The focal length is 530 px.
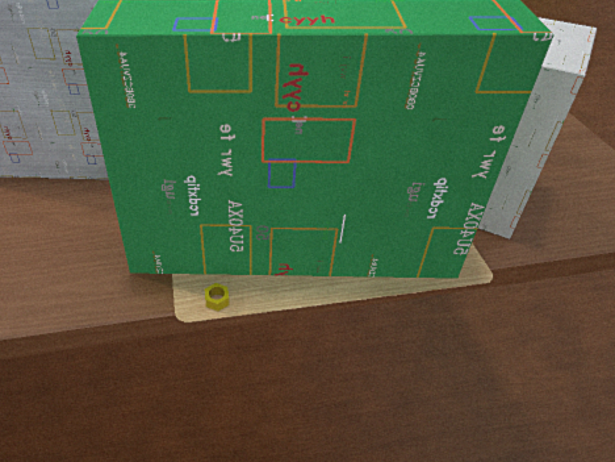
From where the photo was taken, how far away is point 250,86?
0.329 m

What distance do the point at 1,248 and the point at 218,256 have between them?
8.16 inches

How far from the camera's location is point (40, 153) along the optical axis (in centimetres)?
50.6

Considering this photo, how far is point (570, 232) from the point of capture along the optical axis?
52.8 centimetres

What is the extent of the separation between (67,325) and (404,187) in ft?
0.924

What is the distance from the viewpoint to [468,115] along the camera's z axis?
358 mm

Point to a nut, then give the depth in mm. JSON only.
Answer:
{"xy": [217, 303], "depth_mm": 419}

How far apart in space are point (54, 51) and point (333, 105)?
26.5 centimetres

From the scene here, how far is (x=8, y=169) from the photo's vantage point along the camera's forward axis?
1.698 ft

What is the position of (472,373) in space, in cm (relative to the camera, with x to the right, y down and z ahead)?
(33.3, 29.1, 116.6)

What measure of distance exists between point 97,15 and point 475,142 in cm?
26.4

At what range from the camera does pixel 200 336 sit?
1.163 m

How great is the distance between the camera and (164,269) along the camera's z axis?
0.444 m

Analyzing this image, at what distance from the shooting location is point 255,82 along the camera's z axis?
1.075 feet

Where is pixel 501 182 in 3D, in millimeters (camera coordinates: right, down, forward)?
(164, -43, 480)
